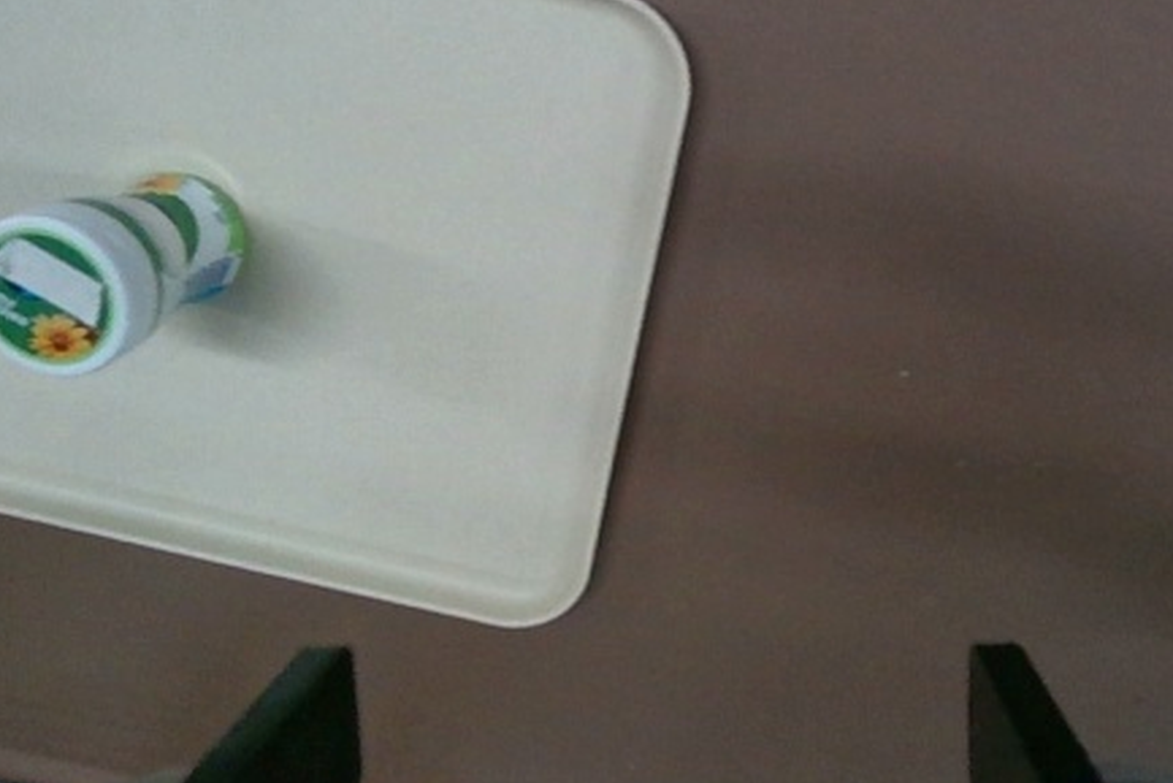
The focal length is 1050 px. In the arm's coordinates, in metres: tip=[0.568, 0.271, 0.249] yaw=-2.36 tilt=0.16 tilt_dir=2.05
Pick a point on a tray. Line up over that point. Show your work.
Tray: pixel (448, 188)
Going straight down, the gripper lands at: (742, 243)
Gap right in the picture ≈ -0.113 m
Gap up in the picture ≈ 0.024 m
Picture right, in the arm's axes = (cos(yaw), sin(yaw)) = (cos(-2.36), sin(-2.36)) = (-0.710, -0.704)
Picture up, in the arm's axes = (-sin(yaw), cos(yaw)) = (0.704, -0.710)
Move = gap right · picture right + gap up · picture up = -0.113 · (-0.710, -0.704) + 0.024 · (0.704, -0.710) = (0.097, 0.063) m
Goal = tip + move = (0.568, 0.271) + (0.097, 0.063) = (0.665, 0.334) m
Length of the move = √(0.097² + 0.063²) = 0.116 m
Lined up already (within 0.02 m)? 0.116 ≥ 0.02, so no
